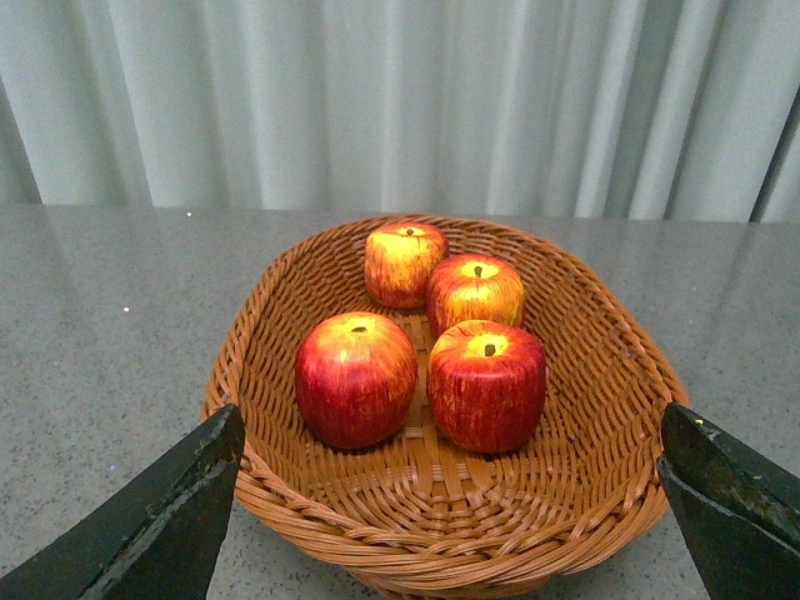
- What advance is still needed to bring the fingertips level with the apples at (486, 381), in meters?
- 0.12 m or so.
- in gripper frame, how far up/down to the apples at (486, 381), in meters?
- Move the gripper 0.09 m down.
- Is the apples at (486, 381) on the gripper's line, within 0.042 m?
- no
